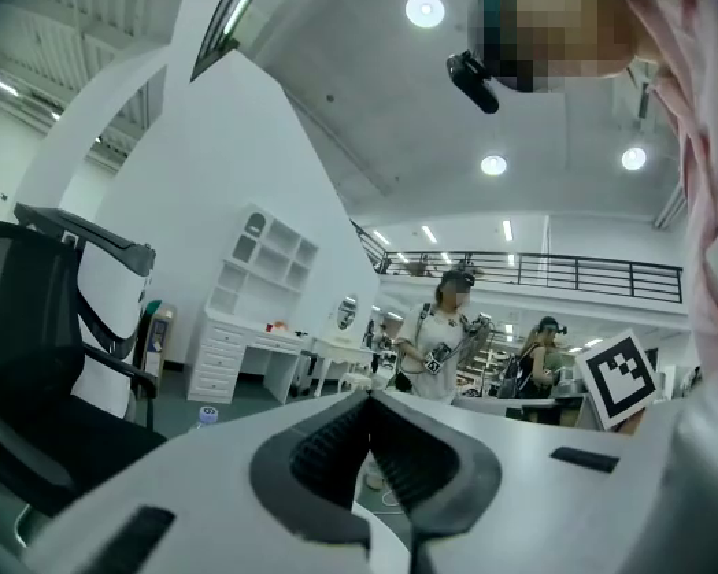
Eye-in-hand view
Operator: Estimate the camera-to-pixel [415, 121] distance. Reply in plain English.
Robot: The camera is 4.06m from pixel [415, 121].
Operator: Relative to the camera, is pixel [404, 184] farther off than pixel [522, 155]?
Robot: yes
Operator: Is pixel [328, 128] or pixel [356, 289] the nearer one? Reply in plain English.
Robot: Pixel [356, 289] is closer.
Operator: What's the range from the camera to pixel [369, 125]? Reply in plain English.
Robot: Depth: 4.58m.
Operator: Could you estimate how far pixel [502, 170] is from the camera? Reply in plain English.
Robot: About 3.51m from the camera.
